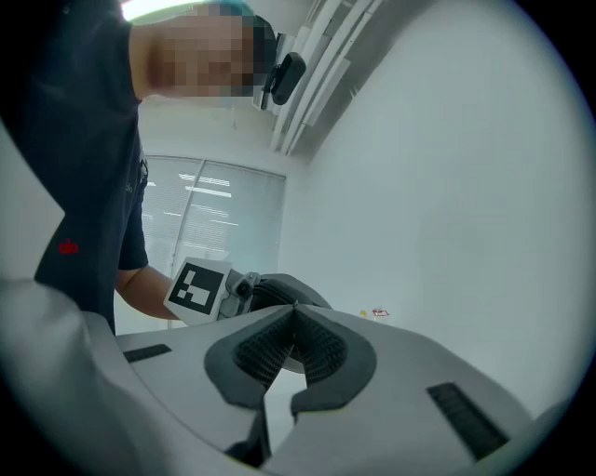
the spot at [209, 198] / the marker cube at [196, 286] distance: 1.68 meters
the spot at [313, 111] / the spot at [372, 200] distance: 1.31 meters
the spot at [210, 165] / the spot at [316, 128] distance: 1.57 meters
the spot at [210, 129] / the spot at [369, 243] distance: 2.46 meters
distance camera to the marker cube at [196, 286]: 0.14 meters
